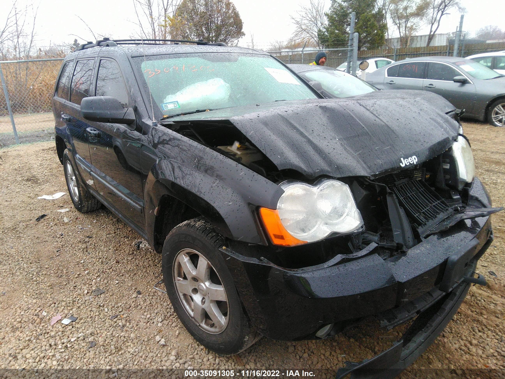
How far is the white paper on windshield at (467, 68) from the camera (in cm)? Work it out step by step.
Edges: (459, 65), (474, 70)
Real size ≈ 39.3 cm
Apparent size = sqrt((474 - 459)^2 + (70 - 65)^2) = 16 px
Focal length ≈ 350 px
Distance from the camera = focal length * real size / apparent size = 350 * 39.3 / 16 = 859.7 cm
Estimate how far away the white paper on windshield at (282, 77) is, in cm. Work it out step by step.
Edges: (264, 68), (300, 84)
Real size ≈ 35.9 cm
Apparent size = sqrt((300 - 264)^2 + (84 - 68)^2) = 39 px
Distance from the camera = focal length * real size / apparent size = 350 * 35.9 / 39 = 322.2 cm
